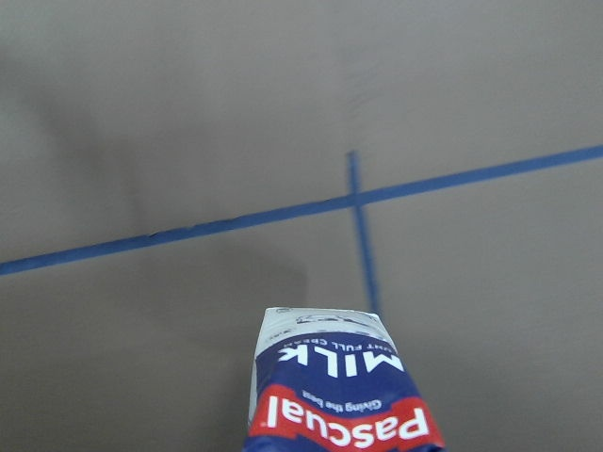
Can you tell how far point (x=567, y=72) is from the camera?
348 mm
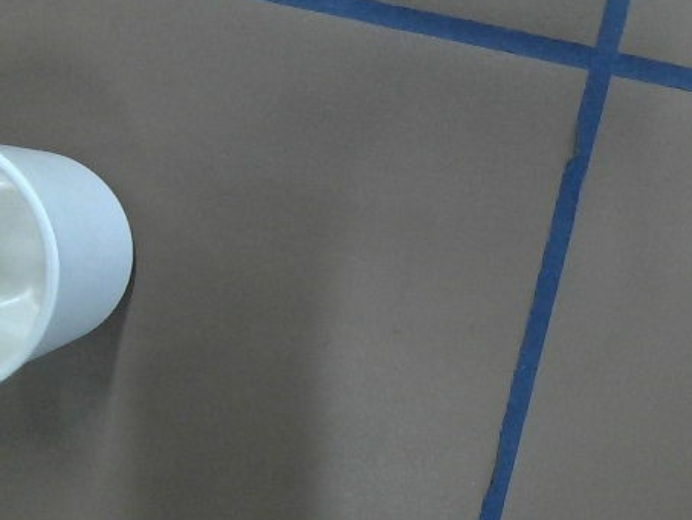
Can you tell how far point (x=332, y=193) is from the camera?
323 mm
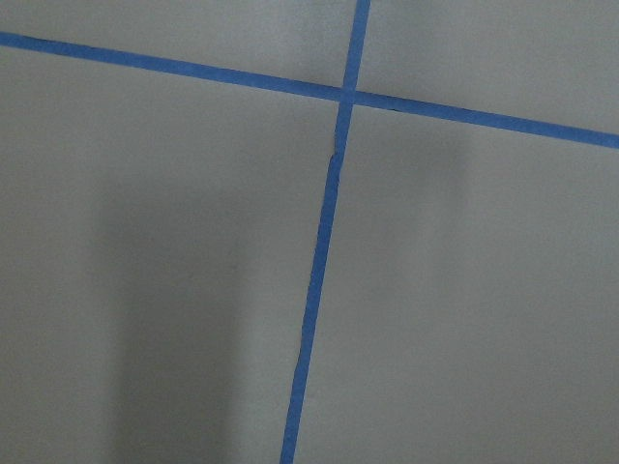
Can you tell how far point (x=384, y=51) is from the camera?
329 mm
